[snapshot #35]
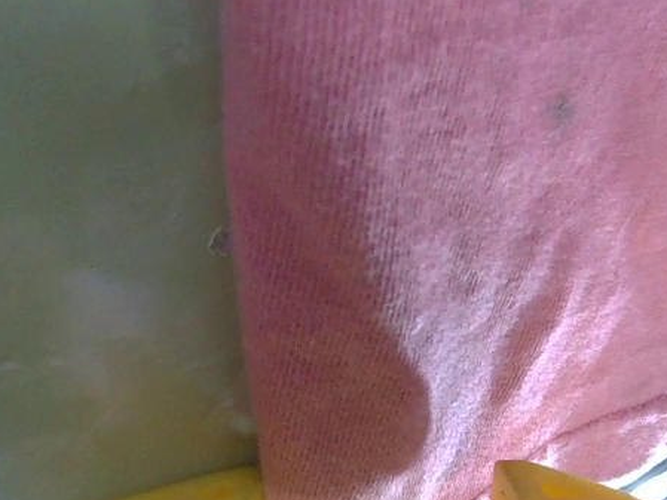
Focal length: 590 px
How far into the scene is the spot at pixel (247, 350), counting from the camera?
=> From the lens, the spot at pixel (247, 350) is about 7.1 centimetres away.
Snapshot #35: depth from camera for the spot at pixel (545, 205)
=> Measured from the camera, the spot at pixel (545, 205) is 7.6 centimetres away.
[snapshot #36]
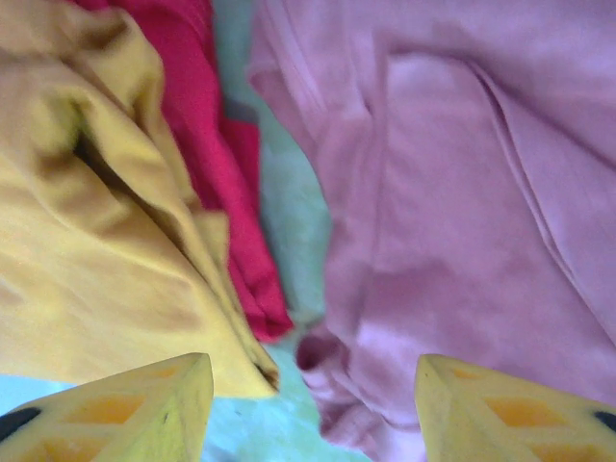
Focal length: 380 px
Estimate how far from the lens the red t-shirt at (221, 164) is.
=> The estimated depth of the red t-shirt at (221, 164) from the camera is 17.3 centimetres.
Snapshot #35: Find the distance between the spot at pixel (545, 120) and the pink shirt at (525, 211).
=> The spot at pixel (545, 120) and the pink shirt at (525, 211) are 1.2 centimetres apart.
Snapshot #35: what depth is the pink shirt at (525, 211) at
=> The camera sees the pink shirt at (525, 211) at a depth of 7.4 centimetres.
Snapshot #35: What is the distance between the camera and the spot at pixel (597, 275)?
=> The camera's distance to the spot at pixel (597, 275) comes out to 8.9 centimetres.
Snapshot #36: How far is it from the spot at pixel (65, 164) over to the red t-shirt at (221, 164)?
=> From the spot at pixel (65, 164) to the red t-shirt at (221, 164) it is 6.2 centimetres.
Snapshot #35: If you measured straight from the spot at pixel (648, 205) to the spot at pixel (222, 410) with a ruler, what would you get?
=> From the spot at pixel (648, 205) to the spot at pixel (222, 410) it is 7.1 centimetres.
